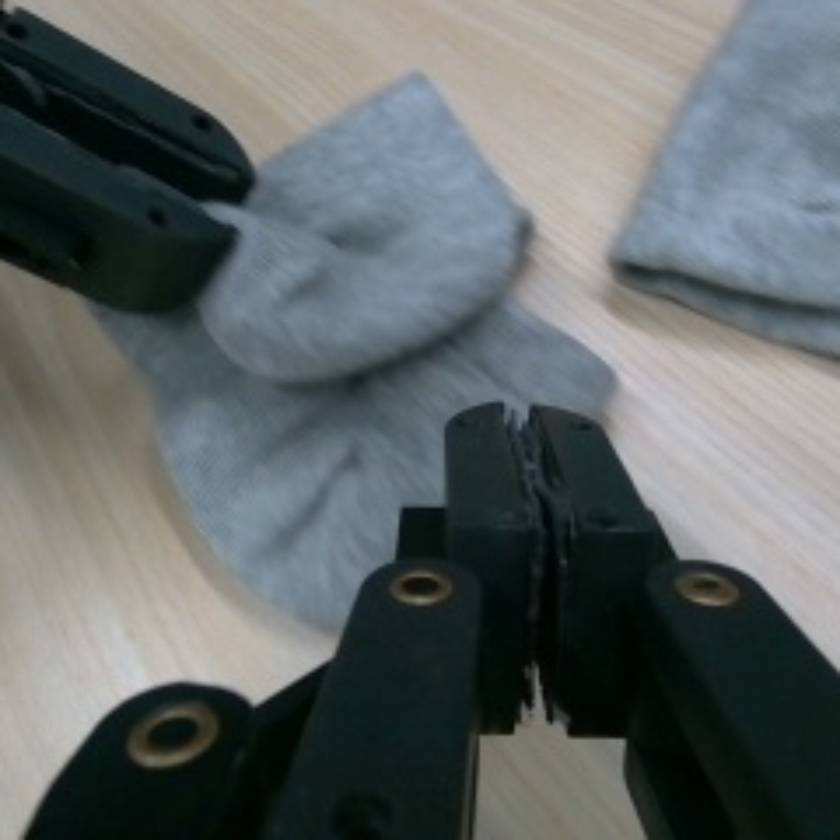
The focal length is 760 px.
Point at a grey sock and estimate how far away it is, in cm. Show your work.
Location: (299, 463)
Edge pixels: (182, 494), (520, 216)
Apparent size = √((520 - 182)² + (494 - 216)²) = 438 px
True size ≈ 7.0 cm
Depth = focal length × true size / apparent size = 760 × 7.0 / 438 = 12.1 cm
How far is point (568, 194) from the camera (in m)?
0.164
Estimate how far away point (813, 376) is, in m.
0.136
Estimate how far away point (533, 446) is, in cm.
8.7
